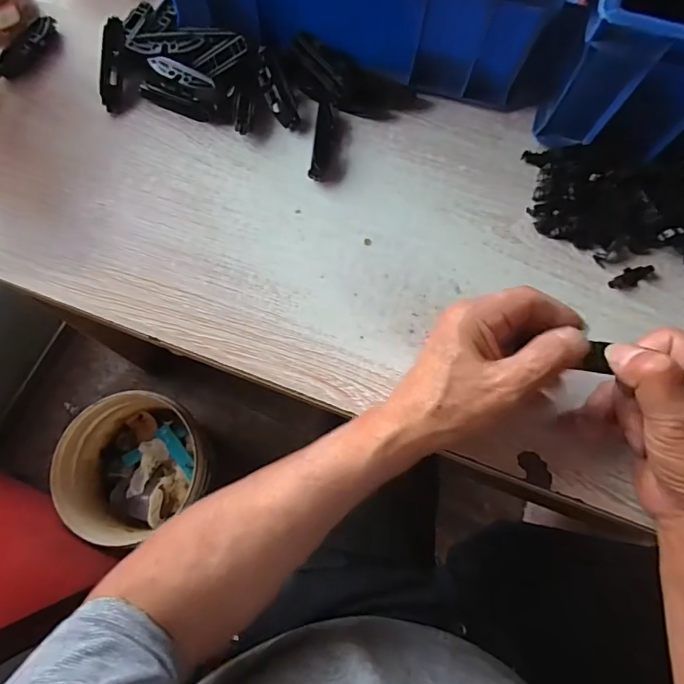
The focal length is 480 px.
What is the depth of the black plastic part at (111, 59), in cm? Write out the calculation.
Edge pixels: (113, 16), (110, 113)
True size ≈ 9.0 cm
Size in the image = √((113 - 110)² + (113 - 16)²) = 97 px
Distance = focal length · true size / size in the image = 480 · 9.0 / 97 = 44.5 cm
